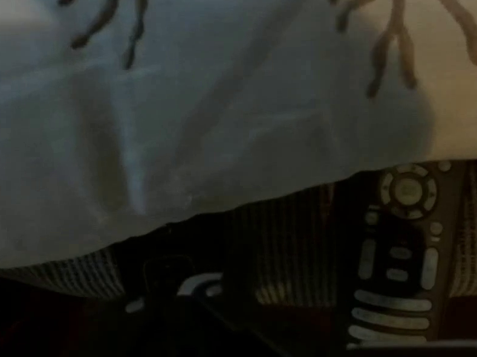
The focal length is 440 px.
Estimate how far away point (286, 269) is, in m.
0.237
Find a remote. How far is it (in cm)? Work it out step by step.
Location: (397, 203)
Edges: (338, 256), (452, 253)
Apparent size = sqrt((452 - 338)^2 + (256 - 253)^2) = 114 px
Actual size: about 5.1 cm
Depth = focal length * actual size / apparent size = 440 * 5.1 / 114 = 19.7 cm
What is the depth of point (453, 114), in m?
0.134
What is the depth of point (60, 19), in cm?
12.5
